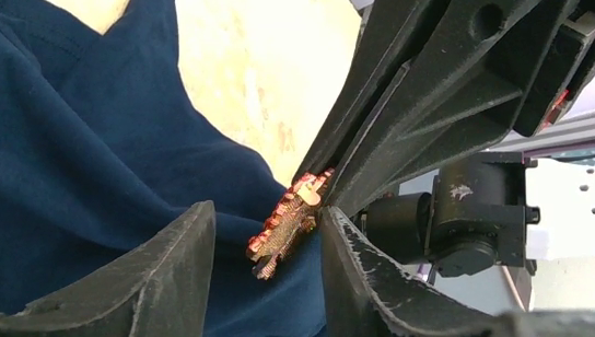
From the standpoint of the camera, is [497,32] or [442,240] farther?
[442,240]

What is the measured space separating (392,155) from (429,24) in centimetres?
4.3

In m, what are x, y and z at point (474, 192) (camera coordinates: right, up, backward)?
(0.133, -0.017, -0.359)

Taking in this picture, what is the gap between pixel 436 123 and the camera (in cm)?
15.2

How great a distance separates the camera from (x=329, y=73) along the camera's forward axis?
46.9 centimetres

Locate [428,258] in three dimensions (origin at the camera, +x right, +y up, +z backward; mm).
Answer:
(106, -72, -389)

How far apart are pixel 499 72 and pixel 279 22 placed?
28.7 centimetres

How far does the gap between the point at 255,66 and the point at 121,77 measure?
137 millimetres

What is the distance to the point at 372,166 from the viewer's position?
0.152 meters

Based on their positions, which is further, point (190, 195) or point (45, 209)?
point (190, 195)

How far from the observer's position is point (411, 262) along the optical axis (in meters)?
0.411

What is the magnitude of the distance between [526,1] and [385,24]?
3.9cm

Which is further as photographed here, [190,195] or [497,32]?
[190,195]

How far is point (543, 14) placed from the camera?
5.25 inches

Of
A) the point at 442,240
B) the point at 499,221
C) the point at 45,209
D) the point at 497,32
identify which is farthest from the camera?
the point at 442,240

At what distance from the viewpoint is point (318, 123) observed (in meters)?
0.436

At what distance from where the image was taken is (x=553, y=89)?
153 millimetres

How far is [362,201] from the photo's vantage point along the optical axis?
0.164m

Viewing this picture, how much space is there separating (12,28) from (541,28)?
0.734 feet

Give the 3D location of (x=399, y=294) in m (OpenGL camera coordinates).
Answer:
(0.017, -0.021, -0.080)

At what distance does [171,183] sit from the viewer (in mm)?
243

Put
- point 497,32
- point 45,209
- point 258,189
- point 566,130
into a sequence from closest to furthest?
point 497,32
point 45,209
point 258,189
point 566,130

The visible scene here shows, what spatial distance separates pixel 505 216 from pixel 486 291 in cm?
38.8
